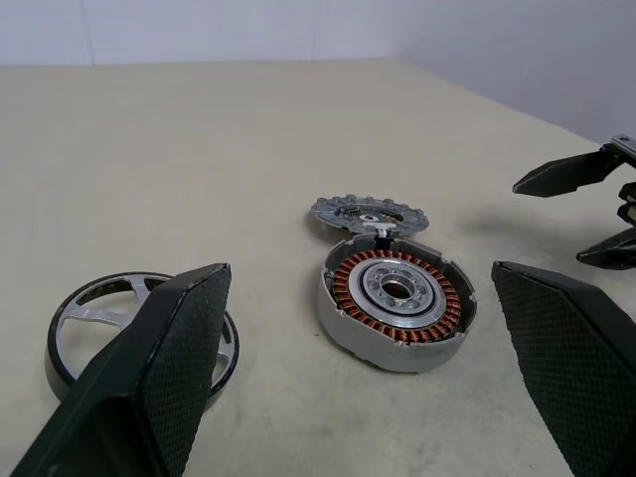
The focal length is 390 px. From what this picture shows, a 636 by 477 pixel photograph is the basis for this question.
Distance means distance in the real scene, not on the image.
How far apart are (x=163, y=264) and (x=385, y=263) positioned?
14.0 centimetres

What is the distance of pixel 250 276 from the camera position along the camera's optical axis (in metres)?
0.251

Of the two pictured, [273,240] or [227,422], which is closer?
[227,422]

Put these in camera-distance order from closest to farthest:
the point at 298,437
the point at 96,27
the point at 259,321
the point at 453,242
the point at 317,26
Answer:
the point at 298,437 → the point at 259,321 → the point at 453,242 → the point at 96,27 → the point at 317,26

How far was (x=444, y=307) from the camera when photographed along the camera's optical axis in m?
0.218

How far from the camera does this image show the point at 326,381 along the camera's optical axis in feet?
0.654

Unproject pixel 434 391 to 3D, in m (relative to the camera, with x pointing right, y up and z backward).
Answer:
(0.062, -0.077, -0.203)

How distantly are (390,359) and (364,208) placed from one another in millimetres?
147

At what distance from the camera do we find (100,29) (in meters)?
0.555

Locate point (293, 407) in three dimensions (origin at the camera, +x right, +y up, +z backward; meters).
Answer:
(-0.011, -0.078, -0.185)

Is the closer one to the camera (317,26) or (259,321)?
(259,321)

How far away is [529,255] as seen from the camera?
312 mm

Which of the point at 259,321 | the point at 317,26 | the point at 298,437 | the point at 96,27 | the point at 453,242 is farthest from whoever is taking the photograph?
the point at 317,26

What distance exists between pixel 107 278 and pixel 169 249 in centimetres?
6.2

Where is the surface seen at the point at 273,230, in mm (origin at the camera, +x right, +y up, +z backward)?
(-32, 10, -294)

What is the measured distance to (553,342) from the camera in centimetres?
7.7

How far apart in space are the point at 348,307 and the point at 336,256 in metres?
0.043

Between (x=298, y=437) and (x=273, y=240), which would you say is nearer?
(x=298, y=437)

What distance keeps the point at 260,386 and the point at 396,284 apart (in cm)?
9.8

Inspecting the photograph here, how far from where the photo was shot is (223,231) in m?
0.285

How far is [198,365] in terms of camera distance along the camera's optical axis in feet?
0.259

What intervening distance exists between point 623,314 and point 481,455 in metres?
0.140

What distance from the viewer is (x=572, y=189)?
28.9 cm
